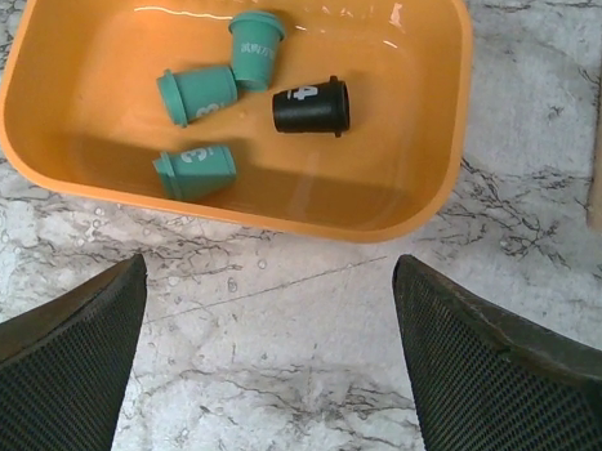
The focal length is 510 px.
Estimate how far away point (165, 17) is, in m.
0.34
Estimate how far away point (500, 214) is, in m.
0.31
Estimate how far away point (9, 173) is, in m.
0.33
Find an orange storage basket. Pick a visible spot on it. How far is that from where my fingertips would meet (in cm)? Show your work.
Where the fingertips would meet: at (257, 273), depth ≈ 14.9 cm
Orange storage basket: at (444, 16), depth ≈ 27.9 cm
Forward = object depth − fingertip depth = 27.9 − 14.9 = 13.0 cm
Right of the fingertips ≈ 9.8 cm
Down from the fingertips ≈ -12.6 cm
Straight-line distance = √(forward² + right² + down²) = √(13.0² + 9.8² + (-12.6)²) = 20.6 cm
